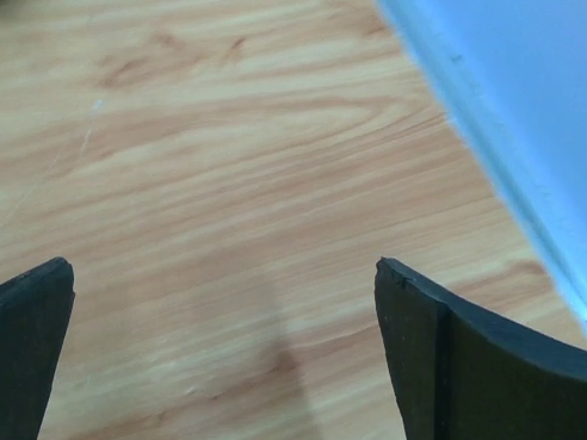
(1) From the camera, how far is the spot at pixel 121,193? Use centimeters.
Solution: Depth: 23.2 cm.
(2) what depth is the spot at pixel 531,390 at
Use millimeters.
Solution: About 73 mm from the camera.
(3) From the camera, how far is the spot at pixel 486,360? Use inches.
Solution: 3.4 in or so.
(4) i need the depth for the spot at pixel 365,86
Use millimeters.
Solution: 297 mm or so.
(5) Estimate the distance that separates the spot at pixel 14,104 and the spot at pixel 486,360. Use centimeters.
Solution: 23.9 cm or so.
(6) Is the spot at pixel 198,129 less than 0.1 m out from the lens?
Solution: No
